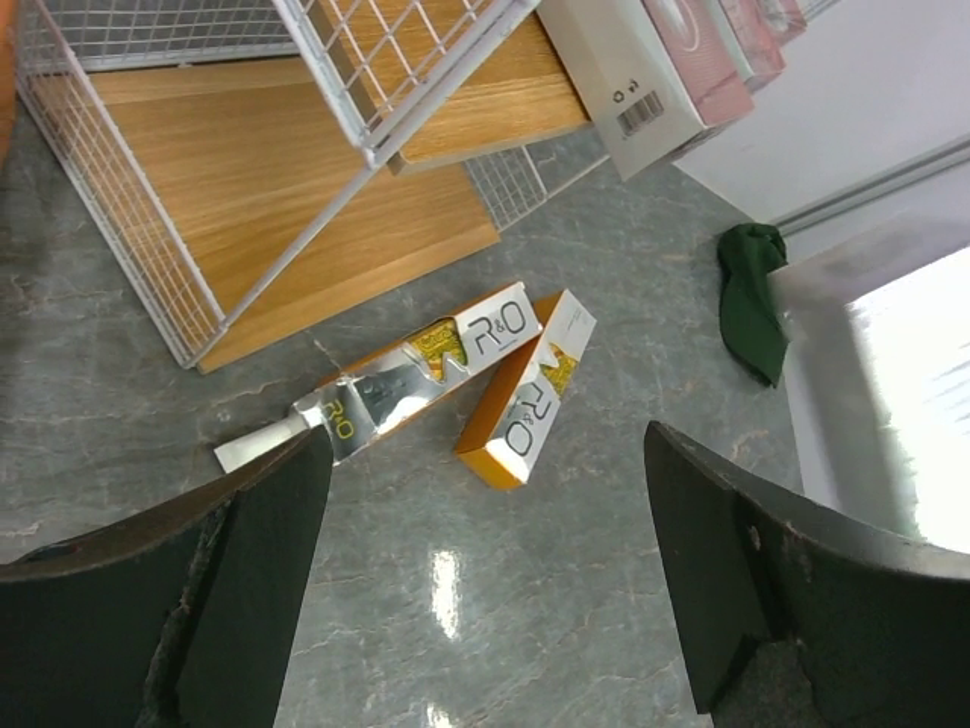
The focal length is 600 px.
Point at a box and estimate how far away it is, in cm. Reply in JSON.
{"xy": [503, 439], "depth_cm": 44.8}
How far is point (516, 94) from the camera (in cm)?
21.9
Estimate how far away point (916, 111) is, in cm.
74.9
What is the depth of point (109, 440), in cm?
32.2
